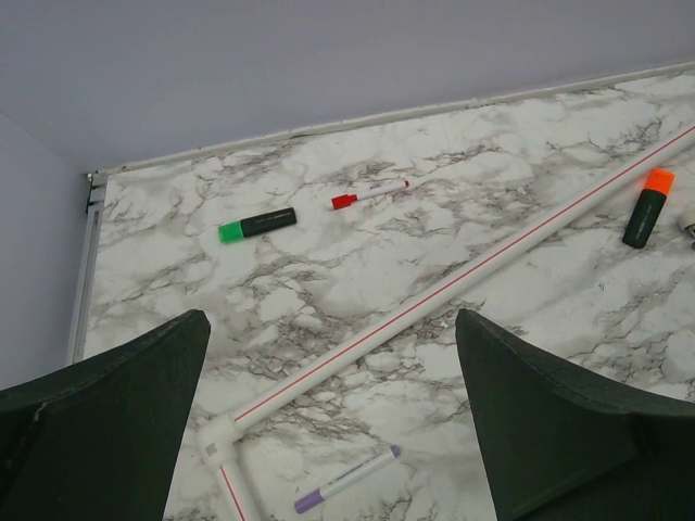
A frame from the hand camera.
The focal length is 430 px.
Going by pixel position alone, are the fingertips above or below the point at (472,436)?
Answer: Above.
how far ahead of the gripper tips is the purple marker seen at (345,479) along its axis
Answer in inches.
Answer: 1.3
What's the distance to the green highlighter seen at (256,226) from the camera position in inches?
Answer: 22.2
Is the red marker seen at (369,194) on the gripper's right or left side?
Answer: right
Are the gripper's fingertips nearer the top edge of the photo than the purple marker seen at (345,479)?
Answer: Yep.
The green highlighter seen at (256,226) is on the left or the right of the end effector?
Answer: left
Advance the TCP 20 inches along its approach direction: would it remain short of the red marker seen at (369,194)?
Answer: Nope.
